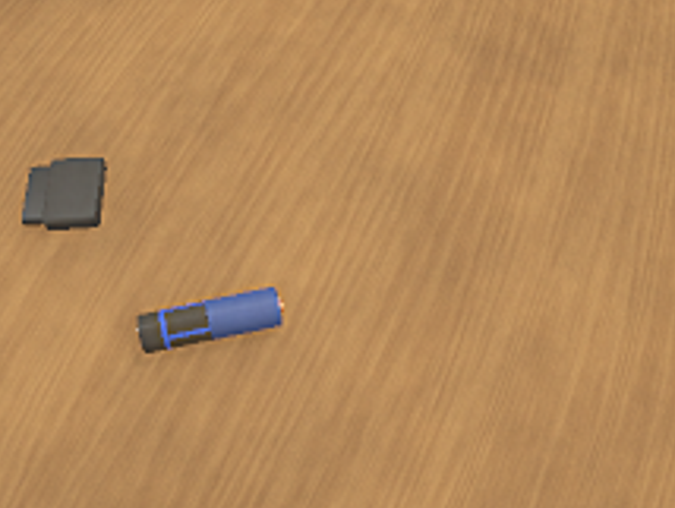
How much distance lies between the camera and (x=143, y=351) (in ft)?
0.793

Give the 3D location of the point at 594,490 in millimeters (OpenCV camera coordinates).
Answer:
(96, 82, 232)

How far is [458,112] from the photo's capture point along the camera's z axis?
0.299 m

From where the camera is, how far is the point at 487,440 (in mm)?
237

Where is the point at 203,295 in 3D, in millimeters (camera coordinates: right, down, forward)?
(-49, 15, 253)

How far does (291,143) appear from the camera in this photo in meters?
0.285

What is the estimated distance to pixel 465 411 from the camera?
0.241 meters

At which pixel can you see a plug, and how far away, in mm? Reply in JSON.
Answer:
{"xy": [64, 194], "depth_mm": 259}

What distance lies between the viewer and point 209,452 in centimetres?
22.8

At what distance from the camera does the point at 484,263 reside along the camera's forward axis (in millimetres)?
267

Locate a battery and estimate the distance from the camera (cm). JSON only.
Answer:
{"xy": [209, 320], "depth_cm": 23.4}

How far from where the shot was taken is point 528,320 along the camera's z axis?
258 millimetres
